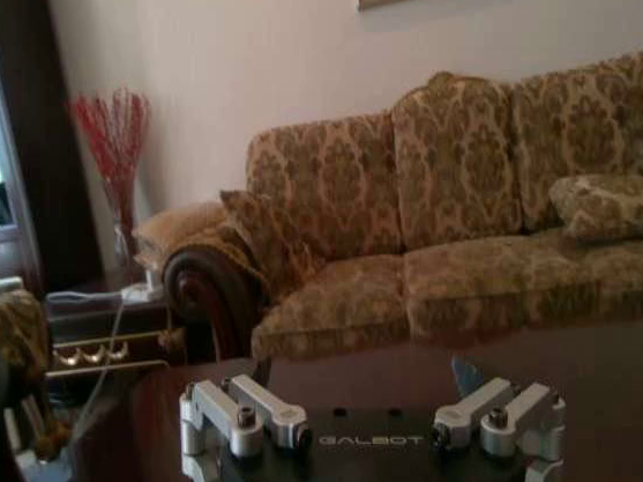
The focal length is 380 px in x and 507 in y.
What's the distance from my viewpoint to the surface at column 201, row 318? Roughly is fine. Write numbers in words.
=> one hundred thirty-six centimetres
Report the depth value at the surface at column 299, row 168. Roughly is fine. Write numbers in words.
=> one hundred eighty-two centimetres
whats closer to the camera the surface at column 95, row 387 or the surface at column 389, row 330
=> the surface at column 389, row 330
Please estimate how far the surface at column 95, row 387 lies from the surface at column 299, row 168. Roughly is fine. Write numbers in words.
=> one hundred thirteen centimetres
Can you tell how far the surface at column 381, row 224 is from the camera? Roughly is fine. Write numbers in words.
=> one hundred seventy-two centimetres
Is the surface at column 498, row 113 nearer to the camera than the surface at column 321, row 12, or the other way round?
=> the surface at column 498, row 113
